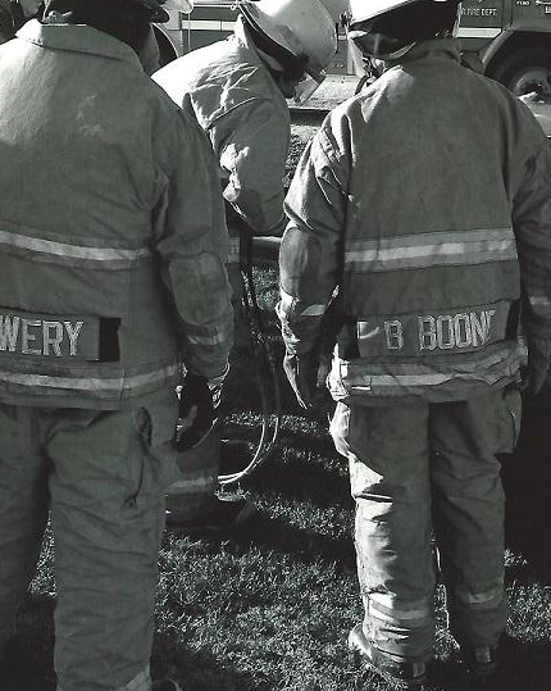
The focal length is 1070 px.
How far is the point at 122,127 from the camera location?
2.46 metres

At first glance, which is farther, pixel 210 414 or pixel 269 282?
pixel 269 282

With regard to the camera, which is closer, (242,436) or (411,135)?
(411,135)

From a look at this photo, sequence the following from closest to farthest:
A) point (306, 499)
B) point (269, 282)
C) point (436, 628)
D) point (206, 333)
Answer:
1. point (206, 333)
2. point (436, 628)
3. point (306, 499)
4. point (269, 282)

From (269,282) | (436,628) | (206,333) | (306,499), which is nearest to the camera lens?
(206,333)

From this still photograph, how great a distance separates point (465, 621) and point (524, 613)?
0.41 m

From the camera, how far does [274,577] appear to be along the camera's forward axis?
3718mm

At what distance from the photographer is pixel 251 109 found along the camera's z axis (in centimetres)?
378

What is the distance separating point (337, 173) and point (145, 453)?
0.93 metres

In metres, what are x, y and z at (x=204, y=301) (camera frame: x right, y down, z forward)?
(-0.17, -0.11, 2.62)

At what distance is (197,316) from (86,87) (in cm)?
60

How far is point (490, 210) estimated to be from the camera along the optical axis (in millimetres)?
2937

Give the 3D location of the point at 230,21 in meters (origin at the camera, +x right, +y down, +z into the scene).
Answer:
(-0.69, -4.90, 16.22)

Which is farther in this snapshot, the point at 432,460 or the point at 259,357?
the point at 259,357

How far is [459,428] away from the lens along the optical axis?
3.05 m

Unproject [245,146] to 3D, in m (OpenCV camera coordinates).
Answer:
(-0.11, -0.70, 3.76)

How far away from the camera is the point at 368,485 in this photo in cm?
310

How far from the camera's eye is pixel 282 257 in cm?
306

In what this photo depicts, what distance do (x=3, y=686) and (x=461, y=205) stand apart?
72.3 inches

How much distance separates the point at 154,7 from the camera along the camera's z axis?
2658mm

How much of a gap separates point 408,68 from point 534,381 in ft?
3.35

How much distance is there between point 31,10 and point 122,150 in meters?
2.75

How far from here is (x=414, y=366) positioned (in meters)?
2.96
